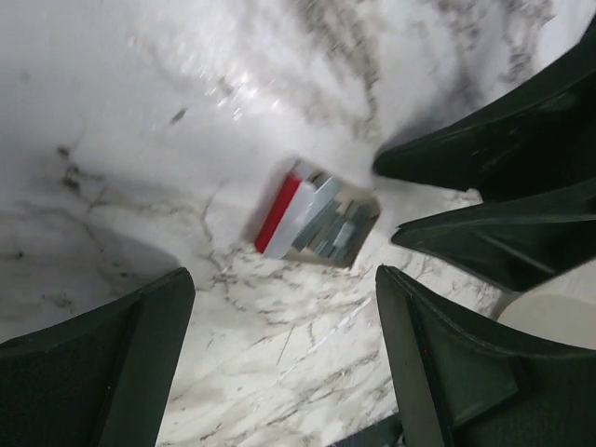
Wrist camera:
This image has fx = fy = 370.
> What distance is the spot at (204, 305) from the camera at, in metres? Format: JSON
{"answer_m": 0.168}
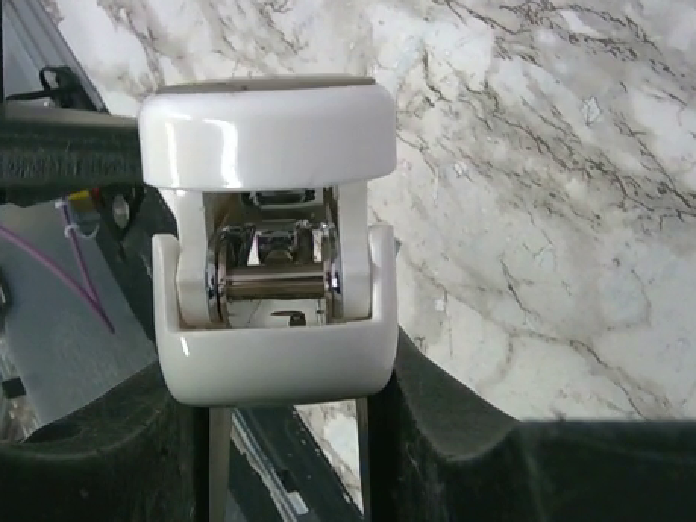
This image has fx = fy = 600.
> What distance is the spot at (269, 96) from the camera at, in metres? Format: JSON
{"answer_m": 0.090}
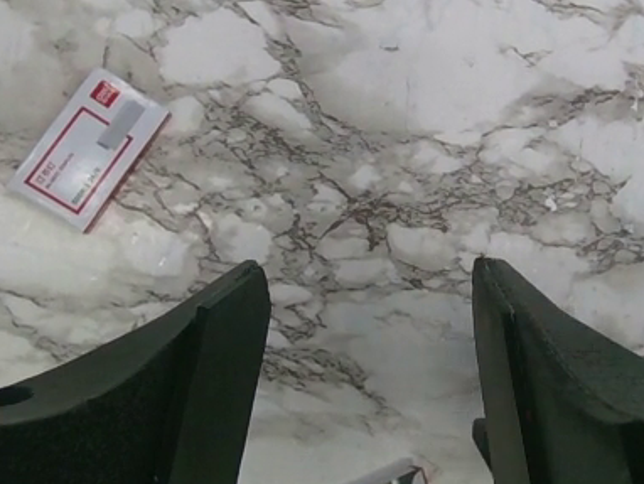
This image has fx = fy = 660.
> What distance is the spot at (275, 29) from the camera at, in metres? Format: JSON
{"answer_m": 0.340}
